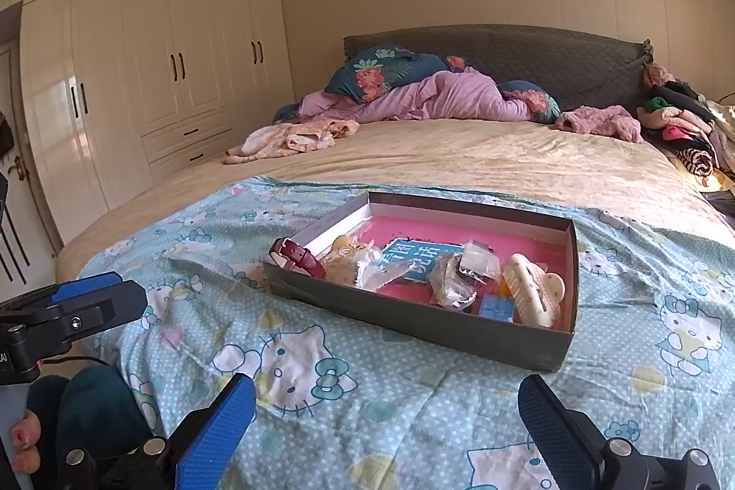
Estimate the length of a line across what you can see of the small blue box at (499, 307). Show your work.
True span ≈ 2.8 cm
Edges: (480, 304), (514, 310)
Apparent span = √((514 - 480)² + (310 - 304)²) = 35 px
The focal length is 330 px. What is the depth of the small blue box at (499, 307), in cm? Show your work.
Depth = focal length × true span / apparent span = 330 × 2.8 / 35 = 26.4 cm
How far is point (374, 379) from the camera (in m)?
0.249
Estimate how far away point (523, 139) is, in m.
0.951
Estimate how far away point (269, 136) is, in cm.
111.2
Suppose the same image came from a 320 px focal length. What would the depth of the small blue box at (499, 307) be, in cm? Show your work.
Depth = focal length × true span / apparent span = 320 × 2.8 / 35 = 25.6 cm
